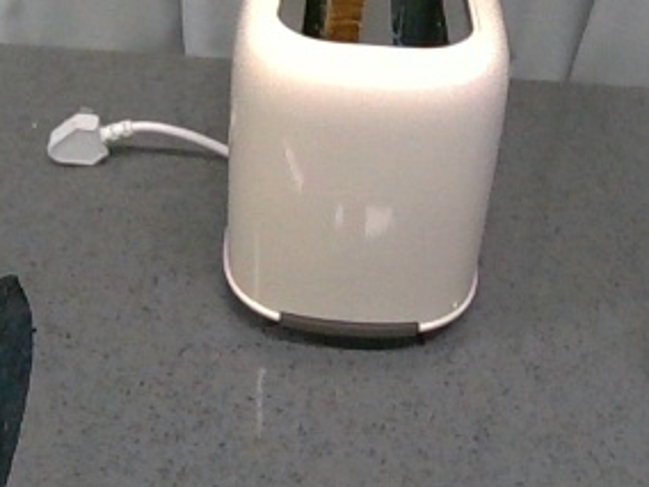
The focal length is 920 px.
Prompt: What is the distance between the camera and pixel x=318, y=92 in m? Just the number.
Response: 0.386

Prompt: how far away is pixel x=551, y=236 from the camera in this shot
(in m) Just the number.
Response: 0.558

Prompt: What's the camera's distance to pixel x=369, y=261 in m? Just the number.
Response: 0.440

